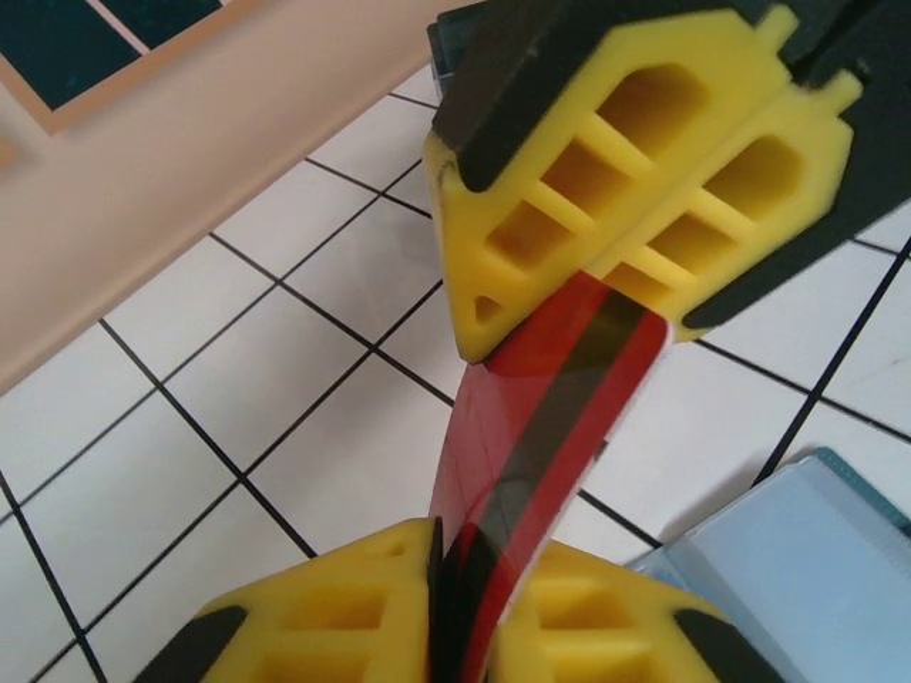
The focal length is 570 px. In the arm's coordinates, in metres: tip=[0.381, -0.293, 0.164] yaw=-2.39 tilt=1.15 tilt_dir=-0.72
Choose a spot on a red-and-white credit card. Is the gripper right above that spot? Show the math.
Red-and-white credit card: at (548, 413)
Spot straight below the gripper: (461, 549)
Gap right in the picture ≈ 0.018 m
Gap up in the picture ≈ 0.003 m
Picture right, in the arm's axes = (cos(yaw), sin(yaw)) = (cos(-2.39), sin(-2.39)) = (-0.731, -0.683)
Picture up, in the arm's axes = (-sin(yaw), cos(yaw)) = (0.683, -0.731)
Move = gap right · picture right + gap up · picture up = 0.018 · (-0.731, -0.683) + 0.003 · (0.683, -0.731) = (-0.011, -0.014) m
New position = tip + move = (0.381, -0.293) + (-0.011, -0.014) = (0.370, -0.307) m
Length of the move = √((-0.011)² + (-0.014)²) = 0.018 m
Lined up (within 0.02 m)? 0.018 < 0.02, so yes
